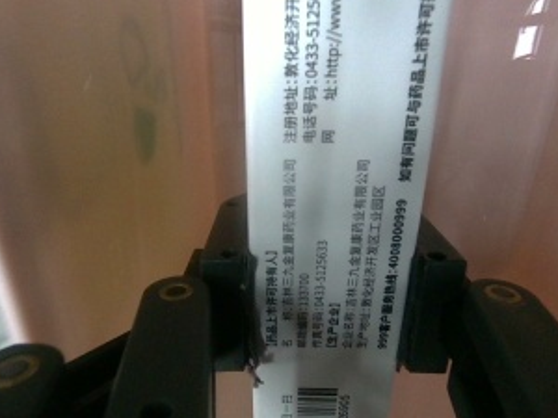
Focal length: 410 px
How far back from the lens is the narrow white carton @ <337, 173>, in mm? around 71 millimetres
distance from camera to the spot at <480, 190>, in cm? around 18.3 centimetres
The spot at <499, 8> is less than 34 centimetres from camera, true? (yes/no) yes
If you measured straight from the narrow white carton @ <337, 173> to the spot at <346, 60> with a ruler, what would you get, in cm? around 1.9 centimetres
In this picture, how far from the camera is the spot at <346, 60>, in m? around 0.064 metres
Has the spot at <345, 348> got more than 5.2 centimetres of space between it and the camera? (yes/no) yes
